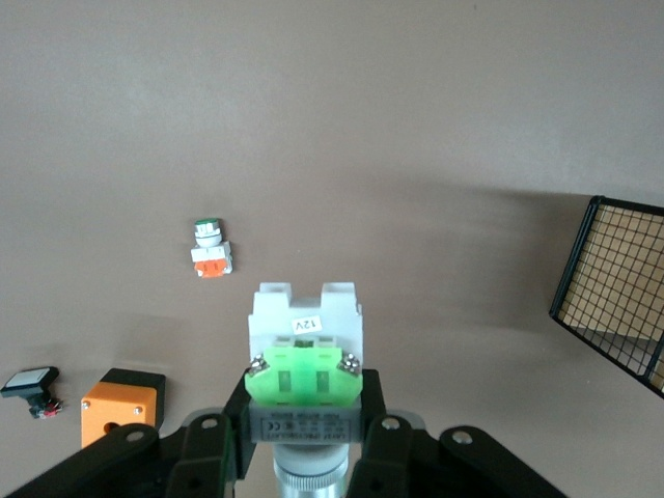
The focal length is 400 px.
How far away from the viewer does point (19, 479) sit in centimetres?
54.6

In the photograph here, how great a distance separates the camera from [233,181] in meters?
0.451

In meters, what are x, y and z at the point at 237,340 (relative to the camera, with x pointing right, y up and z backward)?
(-0.123, -0.109, -0.502)

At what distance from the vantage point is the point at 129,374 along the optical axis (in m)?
0.502

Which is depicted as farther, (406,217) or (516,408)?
(516,408)

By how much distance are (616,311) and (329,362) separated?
470 mm

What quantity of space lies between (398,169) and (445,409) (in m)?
0.325

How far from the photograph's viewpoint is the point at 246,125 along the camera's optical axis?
0.436 meters

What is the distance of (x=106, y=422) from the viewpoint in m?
0.455

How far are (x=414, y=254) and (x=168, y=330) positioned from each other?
31.6 centimetres

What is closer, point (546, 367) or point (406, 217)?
point (406, 217)

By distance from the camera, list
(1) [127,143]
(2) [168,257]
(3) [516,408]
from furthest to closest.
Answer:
(3) [516,408]
(2) [168,257]
(1) [127,143]

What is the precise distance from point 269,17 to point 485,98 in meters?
0.244

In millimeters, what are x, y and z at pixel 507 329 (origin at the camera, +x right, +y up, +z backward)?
(220, -97, -510)

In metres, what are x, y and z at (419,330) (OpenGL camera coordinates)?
(0.106, -0.097, -0.506)

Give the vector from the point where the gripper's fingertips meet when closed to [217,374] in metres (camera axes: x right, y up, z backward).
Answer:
(-0.141, -0.092, -0.350)

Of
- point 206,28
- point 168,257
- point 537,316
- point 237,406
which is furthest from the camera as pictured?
point 537,316

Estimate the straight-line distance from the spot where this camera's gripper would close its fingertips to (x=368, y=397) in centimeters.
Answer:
3.9

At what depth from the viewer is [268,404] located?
133mm

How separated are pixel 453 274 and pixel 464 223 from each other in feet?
0.207

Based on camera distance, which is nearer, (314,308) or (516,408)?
(314,308)

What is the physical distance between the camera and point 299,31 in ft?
1.356

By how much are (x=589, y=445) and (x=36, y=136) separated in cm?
80.0

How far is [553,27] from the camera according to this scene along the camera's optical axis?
419mm

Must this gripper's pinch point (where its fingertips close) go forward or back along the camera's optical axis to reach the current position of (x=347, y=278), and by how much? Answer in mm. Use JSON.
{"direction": "forward", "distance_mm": 321}

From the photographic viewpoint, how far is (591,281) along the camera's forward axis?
475 mm

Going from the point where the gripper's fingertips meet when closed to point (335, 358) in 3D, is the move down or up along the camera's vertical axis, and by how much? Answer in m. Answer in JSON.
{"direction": "up", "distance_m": 0.028}
